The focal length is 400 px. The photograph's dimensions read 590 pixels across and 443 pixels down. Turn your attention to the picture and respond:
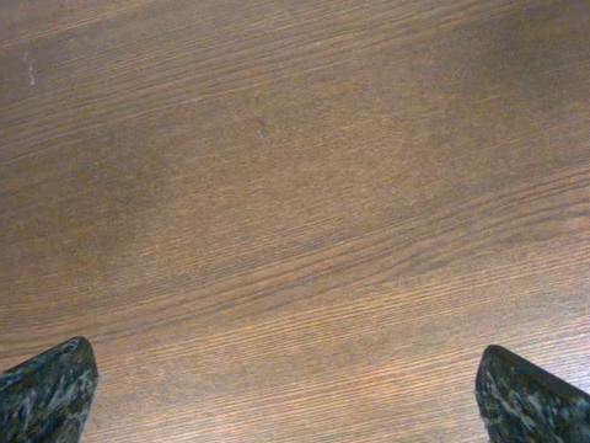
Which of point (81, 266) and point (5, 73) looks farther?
point (5, 73)

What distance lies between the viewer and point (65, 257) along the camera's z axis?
310 mm

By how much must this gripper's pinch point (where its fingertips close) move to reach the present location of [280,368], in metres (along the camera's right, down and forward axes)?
(-0.009, 0.068, 0.180)

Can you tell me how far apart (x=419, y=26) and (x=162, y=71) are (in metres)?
0.208

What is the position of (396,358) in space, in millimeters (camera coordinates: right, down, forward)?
(68, 92, 267)

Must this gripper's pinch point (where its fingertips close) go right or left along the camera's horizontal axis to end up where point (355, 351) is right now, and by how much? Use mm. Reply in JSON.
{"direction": "right", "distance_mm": 42}

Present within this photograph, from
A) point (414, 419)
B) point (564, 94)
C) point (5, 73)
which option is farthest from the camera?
point (5, 73)

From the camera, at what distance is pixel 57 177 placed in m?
0.323

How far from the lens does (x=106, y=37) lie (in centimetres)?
34.0

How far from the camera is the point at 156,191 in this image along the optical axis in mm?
310

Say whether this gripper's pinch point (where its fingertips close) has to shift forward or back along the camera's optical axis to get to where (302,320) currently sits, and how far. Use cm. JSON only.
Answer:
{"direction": "forward", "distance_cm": 18.4}

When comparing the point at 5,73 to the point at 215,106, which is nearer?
the point at 215,106

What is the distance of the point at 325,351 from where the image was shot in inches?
10.77

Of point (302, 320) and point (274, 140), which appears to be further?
point (274, 140)

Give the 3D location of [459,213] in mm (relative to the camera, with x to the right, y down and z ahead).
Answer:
(114, -6, 278)

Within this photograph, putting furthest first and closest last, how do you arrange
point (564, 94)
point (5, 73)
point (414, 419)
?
point (5, 73)
point (564, 94)
point (414, 419)

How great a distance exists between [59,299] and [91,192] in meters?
0.086

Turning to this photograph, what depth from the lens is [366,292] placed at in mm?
277

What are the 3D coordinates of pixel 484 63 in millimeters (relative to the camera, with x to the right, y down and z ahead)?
(141, -117, 294)

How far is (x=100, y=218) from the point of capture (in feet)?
1.023

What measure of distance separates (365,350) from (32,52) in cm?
37.3

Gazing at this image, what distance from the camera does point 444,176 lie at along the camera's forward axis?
284mm

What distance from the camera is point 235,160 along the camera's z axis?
0.306 metres

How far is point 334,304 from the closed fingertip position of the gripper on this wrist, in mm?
187

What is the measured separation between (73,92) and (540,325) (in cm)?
39.8

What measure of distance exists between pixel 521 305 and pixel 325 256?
13.4 centimetres

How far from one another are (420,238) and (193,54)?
23.1 cm
